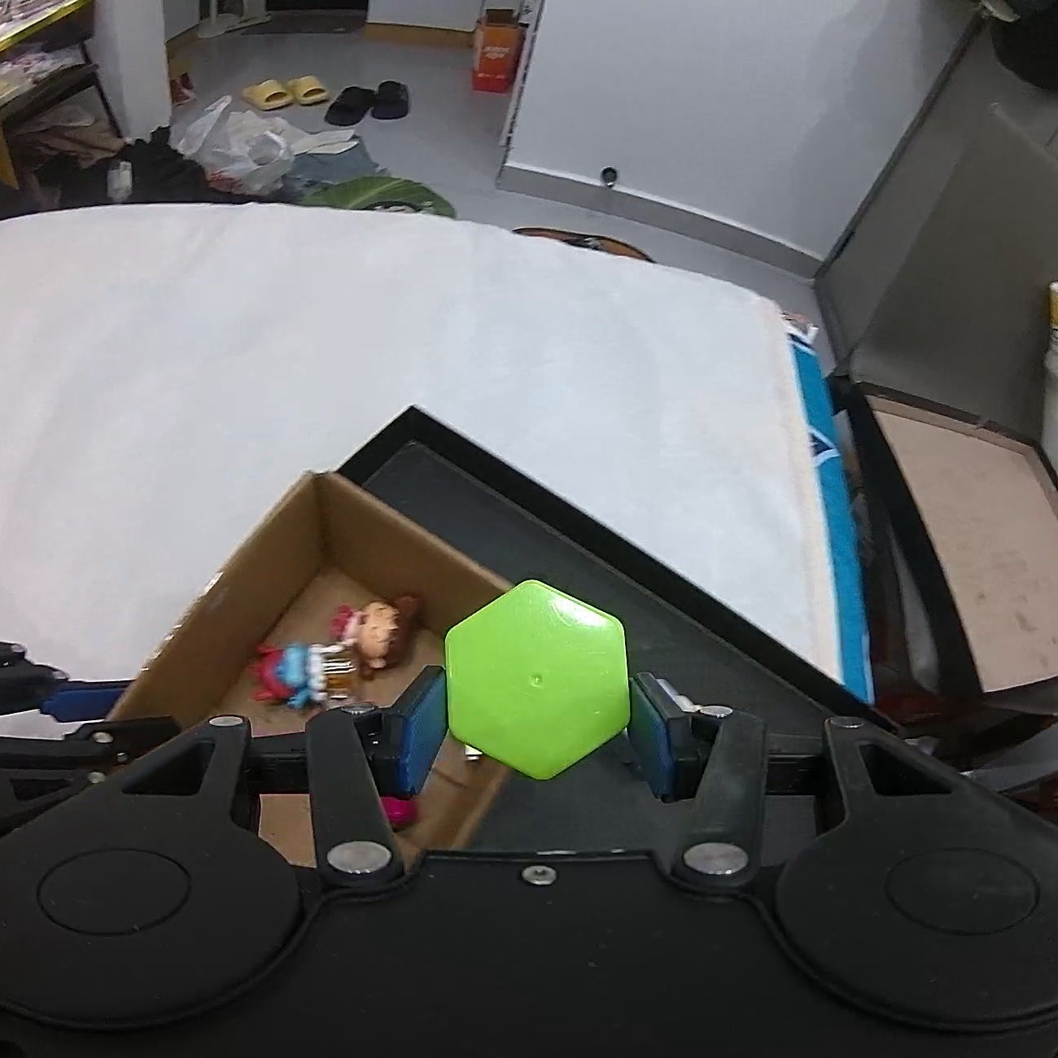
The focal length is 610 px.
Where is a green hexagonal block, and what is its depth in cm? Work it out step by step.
Position in the image: (536, 679)
Opposite edges: (446, 685), (628, 674)
Apparent span = √((628 − 446)² + (685 − 674)²) = 182 px
Physical span ≈ 4.1 cm
Distance from the camera = focal length × physical span / apparent span = 610 × 4.1 / 182 = 13.7 cm
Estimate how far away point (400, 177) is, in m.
1.352
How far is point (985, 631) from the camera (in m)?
0.475
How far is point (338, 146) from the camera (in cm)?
134.7
